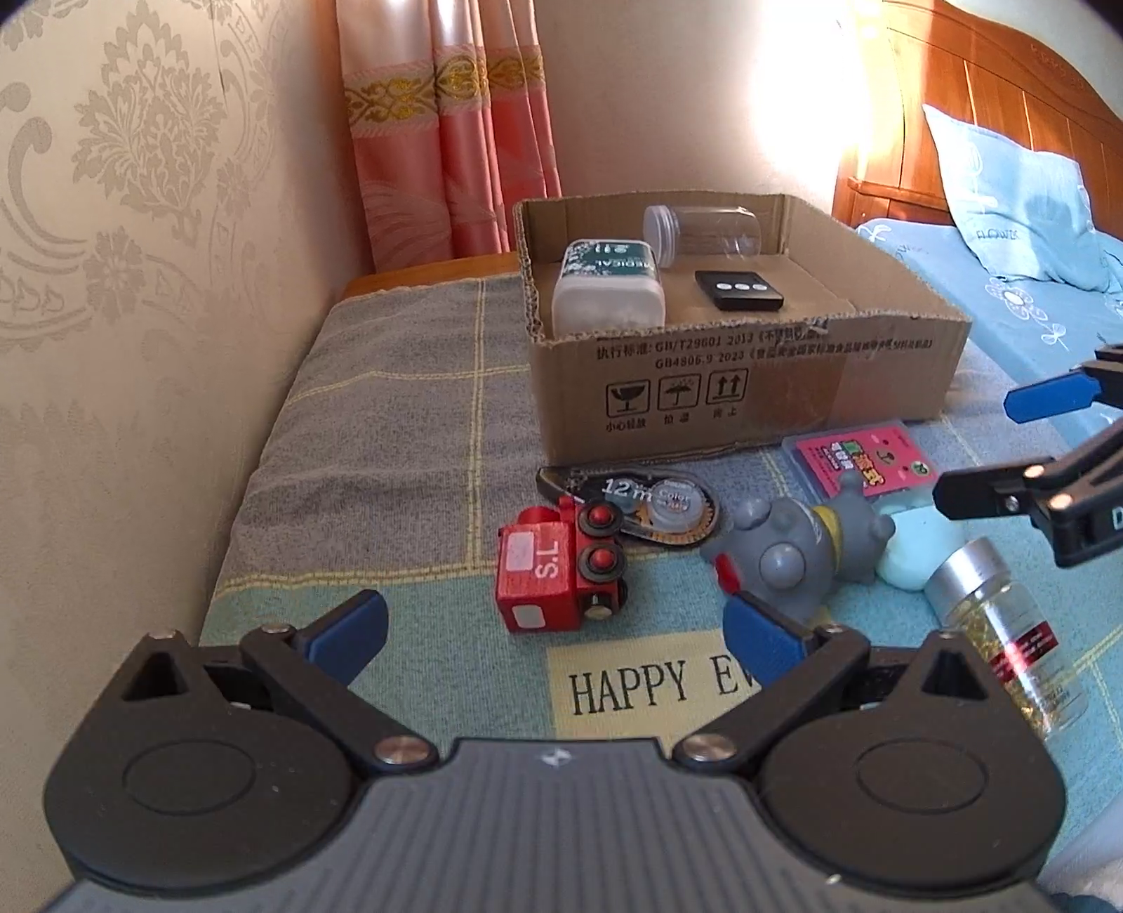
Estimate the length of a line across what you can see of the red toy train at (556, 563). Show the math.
Physical span: about 4.8 cm
Opposite edges: (498, 565), (625, 561)
Apparent span = sqrt((625 - 498)^2 + (565 - 561)^2) = 127 px
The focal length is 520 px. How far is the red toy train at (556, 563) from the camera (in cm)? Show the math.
Depth = focal length * physical span / apparent span = 520 * 4.8 / 127 = 19.7 cm
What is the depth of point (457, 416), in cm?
30.1
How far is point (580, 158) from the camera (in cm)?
96.6
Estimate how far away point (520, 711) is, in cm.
18.2
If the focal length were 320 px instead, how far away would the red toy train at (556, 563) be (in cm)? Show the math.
Depth = focal length * physical span / apparent span = 320 * 4.8 / 127 = 12.1 cm
